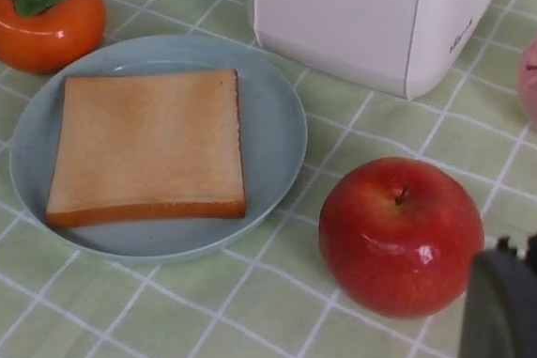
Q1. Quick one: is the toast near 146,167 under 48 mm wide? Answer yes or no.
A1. no

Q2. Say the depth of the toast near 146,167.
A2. 50.3 cm

